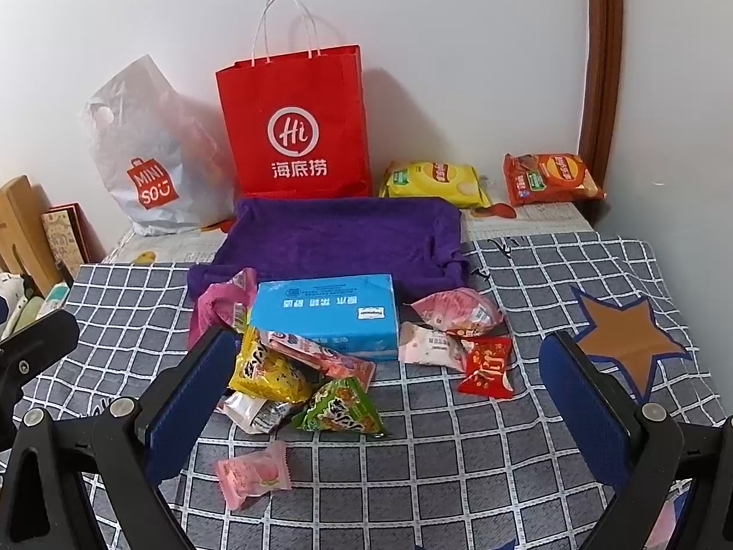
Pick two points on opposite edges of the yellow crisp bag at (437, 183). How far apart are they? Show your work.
Actual size ≈ 17.3 cm
Edge pixels: (384, 179), (481, 187)
Size in the image = sqrt((481 - 384)^2 + (187 - 179)^2) = 97 px
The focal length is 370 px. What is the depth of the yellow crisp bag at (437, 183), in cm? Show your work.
Depth = focal length * actual size / size in the image = 370 * 17.3 / 97 = 66.0 cm
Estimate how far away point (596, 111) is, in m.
0.63
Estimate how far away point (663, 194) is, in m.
0.49
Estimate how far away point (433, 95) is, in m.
0.65
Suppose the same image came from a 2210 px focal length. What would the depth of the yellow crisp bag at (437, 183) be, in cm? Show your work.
Depth = focal length * actual size / size in the image = 2210 * 17.3 / 97 = 394.2 cm
